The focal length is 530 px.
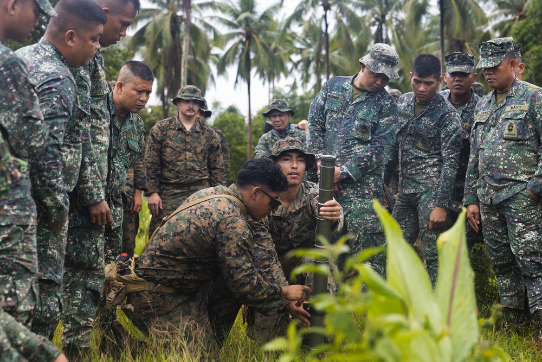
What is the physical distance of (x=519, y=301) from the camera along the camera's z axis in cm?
452

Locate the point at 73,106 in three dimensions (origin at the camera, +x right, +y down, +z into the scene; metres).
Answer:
(-1.15, -0.44, 3.11)

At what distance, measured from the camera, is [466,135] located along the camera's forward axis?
5.53m

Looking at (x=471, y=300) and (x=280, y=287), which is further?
(x=280, y=287)

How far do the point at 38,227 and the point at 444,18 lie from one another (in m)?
29.4

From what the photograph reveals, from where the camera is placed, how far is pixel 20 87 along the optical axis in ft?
8.04

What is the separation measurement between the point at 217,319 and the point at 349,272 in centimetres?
176

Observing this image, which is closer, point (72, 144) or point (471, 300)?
point (471, 300)

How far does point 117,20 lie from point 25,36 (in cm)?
104

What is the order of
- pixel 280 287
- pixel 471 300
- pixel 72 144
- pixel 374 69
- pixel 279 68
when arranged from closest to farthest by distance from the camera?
pixel 471 300 → pixel 72 144 → pixel 280 287 → pixel 374 69 → pixel 279 68

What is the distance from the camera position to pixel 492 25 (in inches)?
1262

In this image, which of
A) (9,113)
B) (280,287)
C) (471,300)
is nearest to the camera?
(471,300)

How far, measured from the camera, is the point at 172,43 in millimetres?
32562

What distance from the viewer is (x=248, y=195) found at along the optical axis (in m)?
3.84

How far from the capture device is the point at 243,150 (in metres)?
34.7

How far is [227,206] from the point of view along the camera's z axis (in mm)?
3664

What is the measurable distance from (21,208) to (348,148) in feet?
10.7

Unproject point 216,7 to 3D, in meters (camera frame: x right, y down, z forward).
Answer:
(-3.63, -11.57, 35.56)

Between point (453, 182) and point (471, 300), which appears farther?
point (453, 182)

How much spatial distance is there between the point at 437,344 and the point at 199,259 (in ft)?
8.52

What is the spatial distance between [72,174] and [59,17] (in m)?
0.91

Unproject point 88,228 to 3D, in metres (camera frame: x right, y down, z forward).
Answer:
(-1.18, 0.30, 3.45)

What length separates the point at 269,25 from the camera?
40.0 metres
